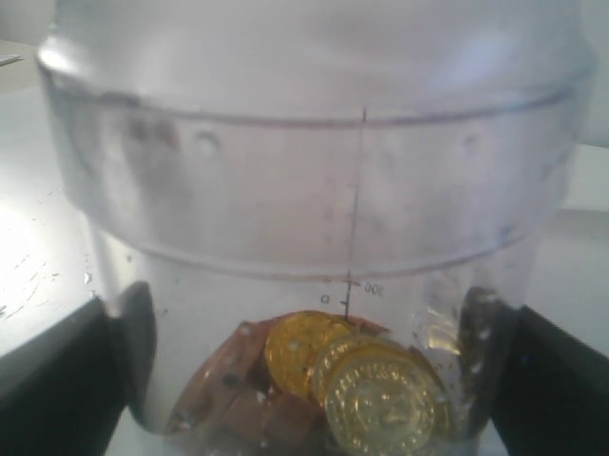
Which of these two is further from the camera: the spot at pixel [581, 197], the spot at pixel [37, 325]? spot at pixel [581, 197]
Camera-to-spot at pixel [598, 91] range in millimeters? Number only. 388
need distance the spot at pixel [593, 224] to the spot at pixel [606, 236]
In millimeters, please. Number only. 13
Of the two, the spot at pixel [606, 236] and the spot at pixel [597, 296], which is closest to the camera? spot at pixel [597, 296]
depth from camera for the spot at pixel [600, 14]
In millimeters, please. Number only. 368
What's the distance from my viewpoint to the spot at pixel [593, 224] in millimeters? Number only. 290
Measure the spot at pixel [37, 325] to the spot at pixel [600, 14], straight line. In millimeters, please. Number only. 450
